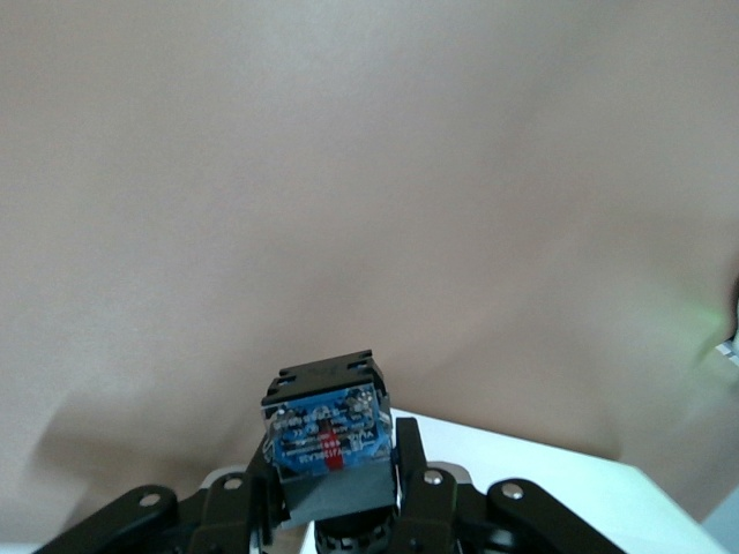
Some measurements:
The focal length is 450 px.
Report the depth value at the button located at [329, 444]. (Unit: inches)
The distance from the camera to the button located at [329, 444] is 4.9 inches.
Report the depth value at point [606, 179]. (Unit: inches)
The distance from the camera to point [606, 179] is 18.5 inches.
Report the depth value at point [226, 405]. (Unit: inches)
The distance from the camera to point [226, 405] is 18.9 inches.
